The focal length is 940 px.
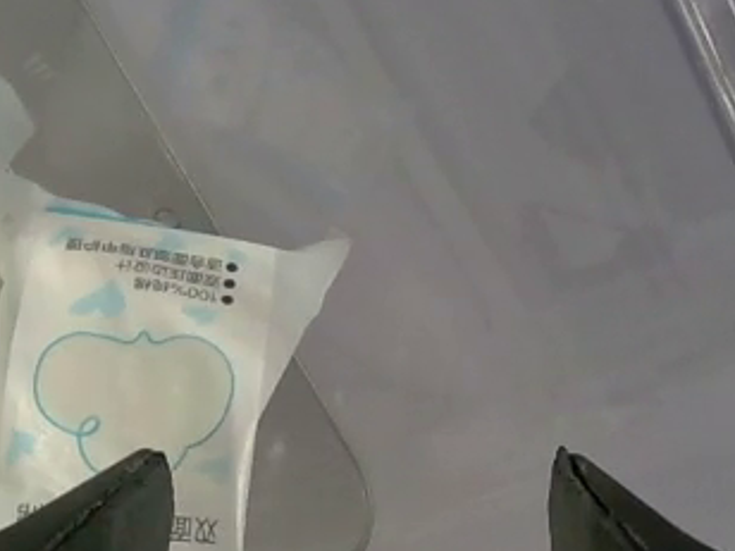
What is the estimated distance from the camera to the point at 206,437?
9.19 inches

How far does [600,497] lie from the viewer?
11.8 centimetres

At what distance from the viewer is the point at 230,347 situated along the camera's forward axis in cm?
24.2

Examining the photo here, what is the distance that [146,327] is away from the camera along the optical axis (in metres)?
0.244

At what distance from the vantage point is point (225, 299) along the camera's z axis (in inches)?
9.85

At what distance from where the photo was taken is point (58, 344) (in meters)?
0.235

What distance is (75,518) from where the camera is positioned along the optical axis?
108mm

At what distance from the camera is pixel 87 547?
0.108 meters
